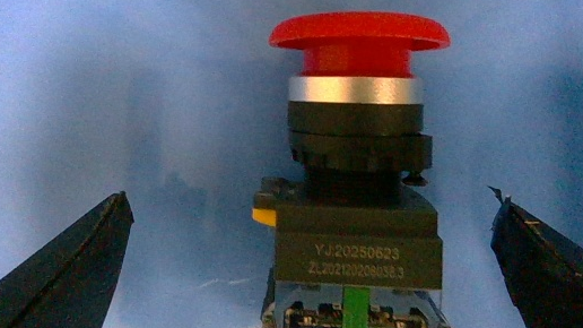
Nudging the blue tray at x=75, y=51 so it sits nearer the image's vertical centre line means moving it which way, left or right?
Right.

If you were aiming the camera, would you swing it left or right to put the blue tray at x=75, y=51 dead centre?
Left.

